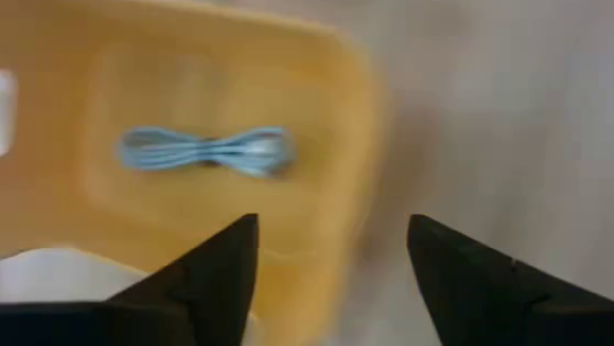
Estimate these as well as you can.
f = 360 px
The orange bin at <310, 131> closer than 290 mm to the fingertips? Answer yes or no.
Yes.

